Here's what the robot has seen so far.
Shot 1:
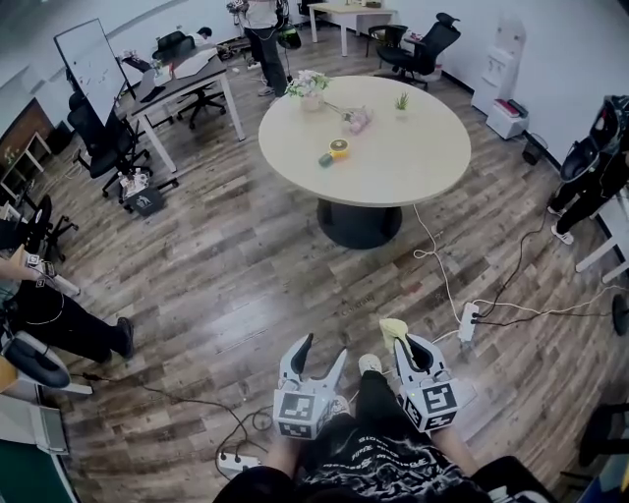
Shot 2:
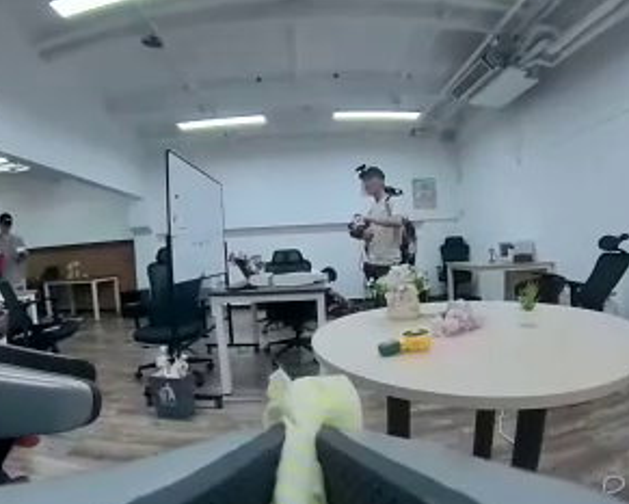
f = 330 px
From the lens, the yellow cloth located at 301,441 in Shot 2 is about 0.10 metres away.
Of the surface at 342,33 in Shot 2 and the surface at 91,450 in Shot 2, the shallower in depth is the surface at 91,450 in Shot 2.
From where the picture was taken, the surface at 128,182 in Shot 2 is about 5.17 metres away.
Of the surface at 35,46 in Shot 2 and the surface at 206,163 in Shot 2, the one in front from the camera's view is the surface at 35,46 in Shot 2.
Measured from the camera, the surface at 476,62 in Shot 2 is 3.35 metres away.
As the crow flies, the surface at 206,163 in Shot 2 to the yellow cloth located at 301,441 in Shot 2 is 5.92 metres.
